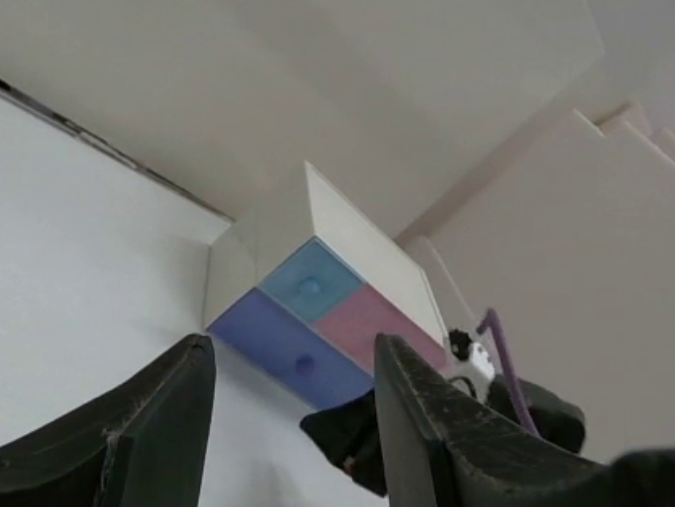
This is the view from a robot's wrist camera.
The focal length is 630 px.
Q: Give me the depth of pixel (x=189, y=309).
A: That's 651 mm.
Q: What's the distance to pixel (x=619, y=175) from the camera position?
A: Close to 937 mm.
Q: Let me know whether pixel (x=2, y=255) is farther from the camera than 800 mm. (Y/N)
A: N
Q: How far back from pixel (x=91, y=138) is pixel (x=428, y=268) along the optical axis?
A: 344 mm behind.
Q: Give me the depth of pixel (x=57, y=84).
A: Estimated at 690 mm.
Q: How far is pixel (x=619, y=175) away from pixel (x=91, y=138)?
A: About 729 mm, straight-line.
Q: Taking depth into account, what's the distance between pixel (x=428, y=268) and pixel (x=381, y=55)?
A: It comes to 393 mm.
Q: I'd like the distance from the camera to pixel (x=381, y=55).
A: Pixel (x=381, y=55) sits about 824 mm away.
